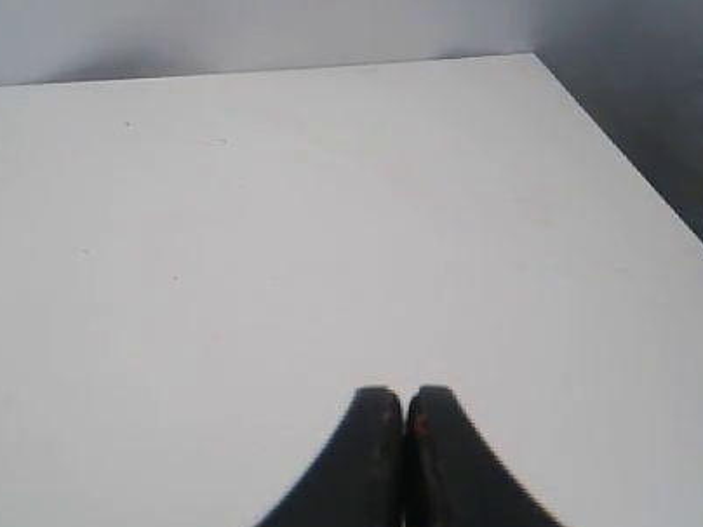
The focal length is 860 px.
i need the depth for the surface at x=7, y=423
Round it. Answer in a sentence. The surface at x=7, y=423 lies at roughly 38cm from the camera.
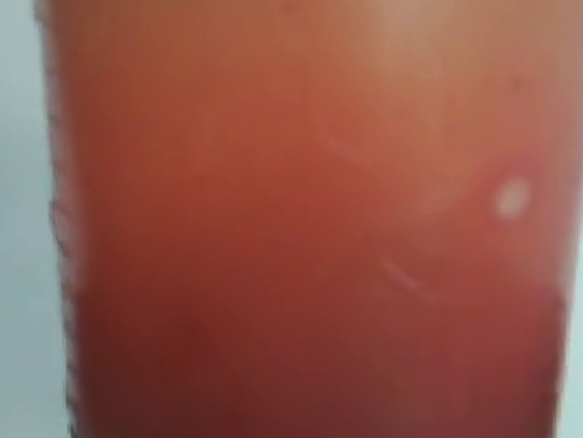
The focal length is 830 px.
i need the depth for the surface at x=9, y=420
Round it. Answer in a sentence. The surface at x=9, y=420 lies at roughly 11cm from the camera.
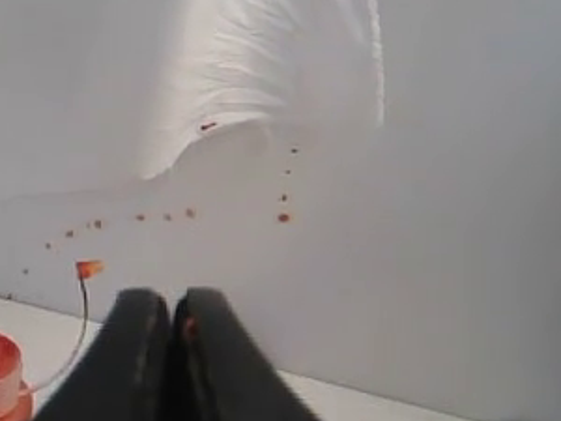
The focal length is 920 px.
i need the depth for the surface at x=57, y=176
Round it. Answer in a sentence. The surface at x=57, y=176 lies at roughly 78cm from the camera.
